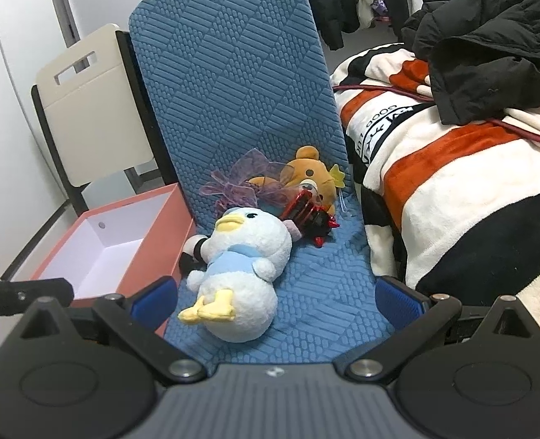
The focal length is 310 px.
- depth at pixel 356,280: 43.8 centimetres
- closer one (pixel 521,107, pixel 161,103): Pixel 521,107
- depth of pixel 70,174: 69.5 centimetres
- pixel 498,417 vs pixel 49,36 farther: Pixel 49,36
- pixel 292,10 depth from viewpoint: 45.7 centimetres
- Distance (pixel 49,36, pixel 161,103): 66.0 centimetres
